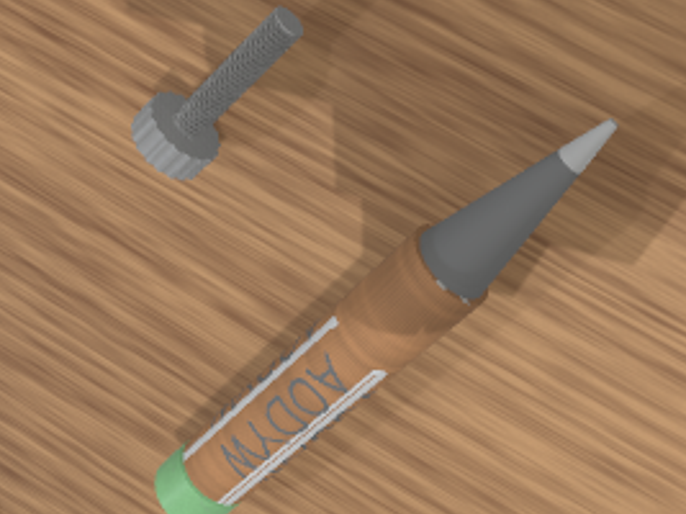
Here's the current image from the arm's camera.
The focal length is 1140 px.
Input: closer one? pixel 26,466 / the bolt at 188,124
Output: the bolt at 188,124
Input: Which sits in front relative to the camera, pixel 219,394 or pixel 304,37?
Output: pixel 304,37
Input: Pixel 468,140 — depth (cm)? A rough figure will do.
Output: roughly 18 cm
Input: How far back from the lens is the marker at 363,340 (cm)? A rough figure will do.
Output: roughly 18 cm
